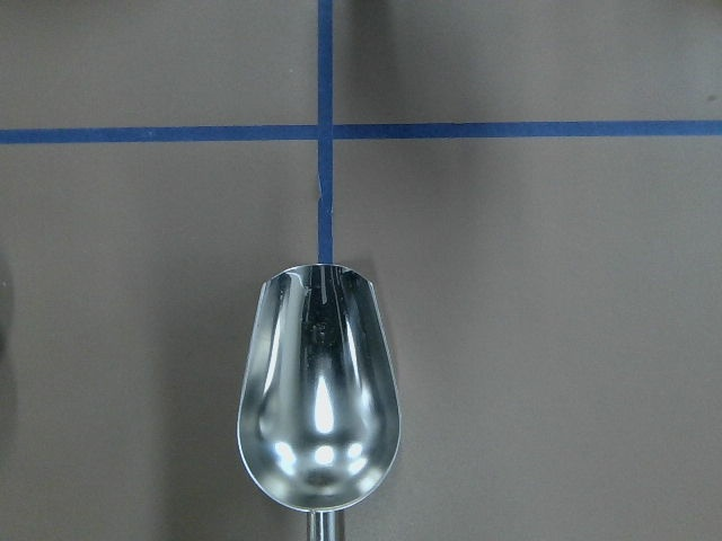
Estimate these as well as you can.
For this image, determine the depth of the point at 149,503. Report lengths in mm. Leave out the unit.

356

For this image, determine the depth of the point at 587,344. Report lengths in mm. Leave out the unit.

351

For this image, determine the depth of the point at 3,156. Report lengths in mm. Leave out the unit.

358

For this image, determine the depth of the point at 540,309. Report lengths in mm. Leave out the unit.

352

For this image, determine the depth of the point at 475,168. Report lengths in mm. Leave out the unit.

352

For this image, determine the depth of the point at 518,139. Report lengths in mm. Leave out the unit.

352

